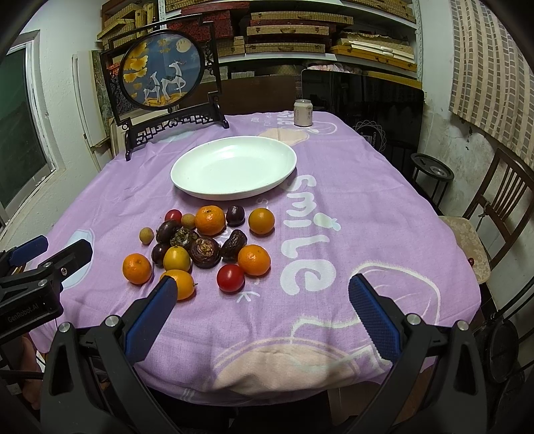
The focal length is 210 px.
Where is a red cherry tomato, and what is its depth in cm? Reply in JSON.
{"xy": [230, 276], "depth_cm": 21.2}
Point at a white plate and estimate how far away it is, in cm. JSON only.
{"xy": [243, 166], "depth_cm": 43.1}
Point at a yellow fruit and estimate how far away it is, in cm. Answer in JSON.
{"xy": [177, 258], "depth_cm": 22.5}
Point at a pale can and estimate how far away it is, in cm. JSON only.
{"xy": [303, 118], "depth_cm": 62.3}
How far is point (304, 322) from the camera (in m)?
0.183
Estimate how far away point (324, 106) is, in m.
1.178
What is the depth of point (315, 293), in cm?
21.1
